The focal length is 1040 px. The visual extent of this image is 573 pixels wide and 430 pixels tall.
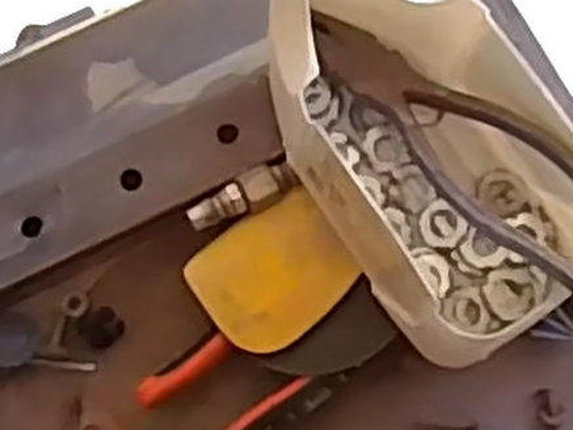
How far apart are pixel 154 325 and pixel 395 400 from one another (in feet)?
0.389

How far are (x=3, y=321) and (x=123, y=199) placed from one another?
81 mm

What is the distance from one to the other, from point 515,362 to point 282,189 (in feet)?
0.440

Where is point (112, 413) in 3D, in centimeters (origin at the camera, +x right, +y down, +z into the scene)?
(-8.0, 9.1, 48.8)

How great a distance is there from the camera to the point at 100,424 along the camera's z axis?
48.7cm

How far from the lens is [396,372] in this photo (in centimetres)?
48.3

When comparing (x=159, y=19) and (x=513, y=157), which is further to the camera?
(x=159, y=19)

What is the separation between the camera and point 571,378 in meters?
0.481

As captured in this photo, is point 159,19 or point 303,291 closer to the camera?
point 303,291

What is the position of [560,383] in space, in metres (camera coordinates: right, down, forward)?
(0.126, 0.077, 0.481)

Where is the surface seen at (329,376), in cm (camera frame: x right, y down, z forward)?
(1.9, 7.0, 45.9)

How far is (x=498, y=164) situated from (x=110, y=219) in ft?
0.591

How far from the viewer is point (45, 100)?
1.736 feet

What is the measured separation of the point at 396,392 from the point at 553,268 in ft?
0.409

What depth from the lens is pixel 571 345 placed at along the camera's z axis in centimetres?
48.4

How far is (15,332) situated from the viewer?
1.612 feet

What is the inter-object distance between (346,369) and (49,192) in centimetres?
15.9

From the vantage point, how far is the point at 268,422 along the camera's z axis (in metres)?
0.457

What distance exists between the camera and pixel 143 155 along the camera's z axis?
0.491m

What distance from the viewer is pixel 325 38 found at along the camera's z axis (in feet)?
1.531
